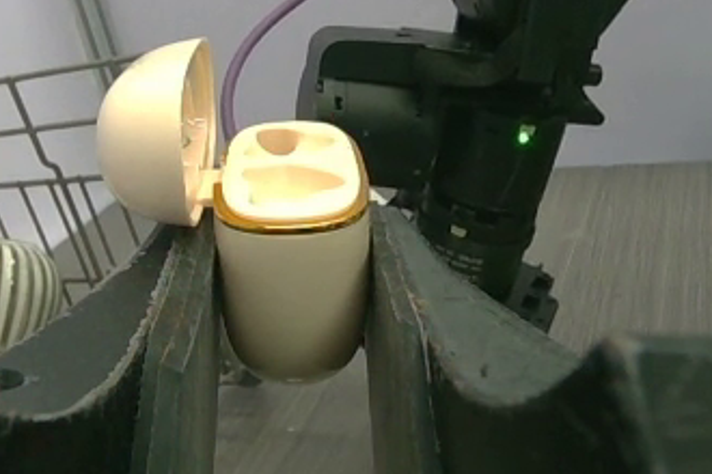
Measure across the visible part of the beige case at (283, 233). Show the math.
True size ~ 5.2 cm
Opposite edges: (146, 54), (361, 335)
Apparent size = sqrt((361 - 146)**2 + (335 - 54)**2) = 354 px
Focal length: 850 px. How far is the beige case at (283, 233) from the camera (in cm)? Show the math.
Depth = focal length * true size / apparent size = 850 * 5.2 / 354 = 12.5 cm
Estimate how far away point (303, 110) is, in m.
0.370
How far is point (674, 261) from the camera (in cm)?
59.3
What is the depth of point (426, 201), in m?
0.397
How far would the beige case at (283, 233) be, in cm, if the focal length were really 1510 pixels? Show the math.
Depth = focal length * true size / apparent size = 1510 * 5.2 / 354 = 22.2 cm
